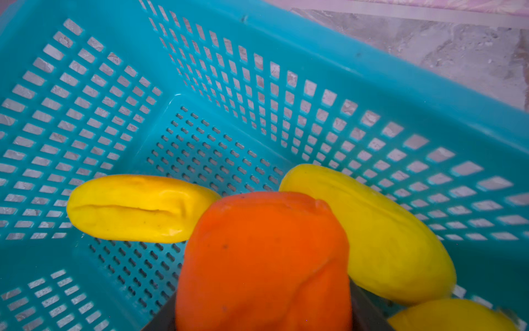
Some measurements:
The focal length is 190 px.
### In the image from the wrist camera, what shift lines the gripper up on the basket at column 212, row 94? [centimetres]
Left 5 cm, up 6 cm.

